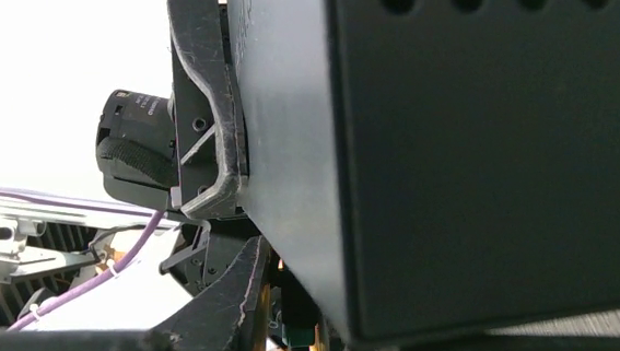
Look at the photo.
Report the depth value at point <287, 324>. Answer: Around 115 millimeters.
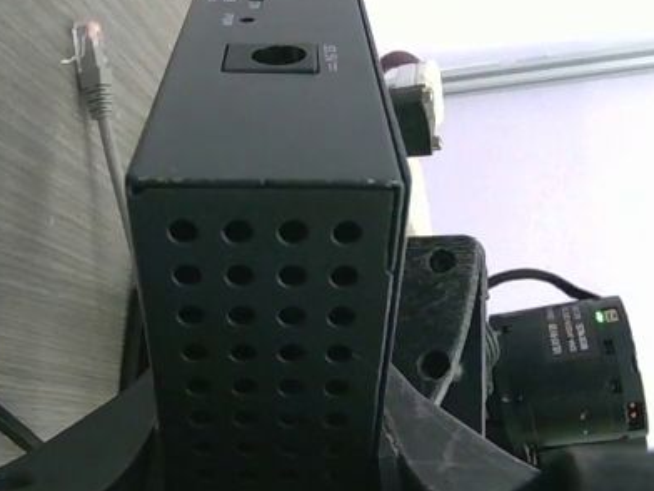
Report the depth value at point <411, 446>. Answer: Around 85 millimeters.
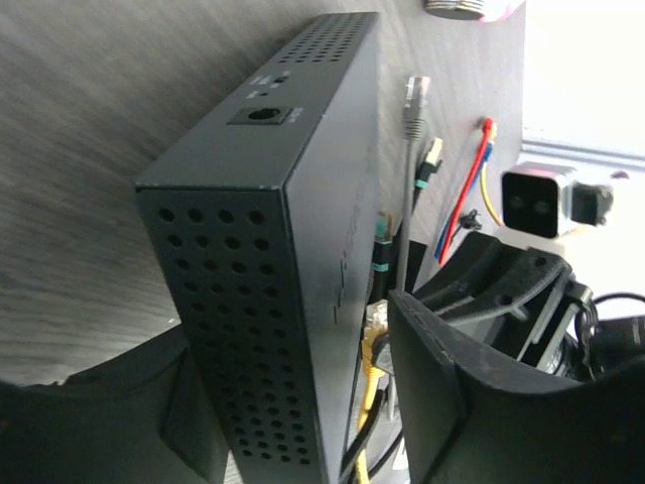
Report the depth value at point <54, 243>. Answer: Around 115 millimeters.
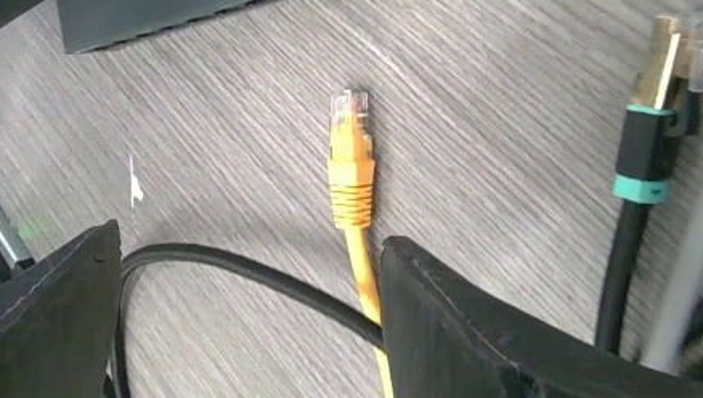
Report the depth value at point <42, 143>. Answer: Around 336 millimeters.
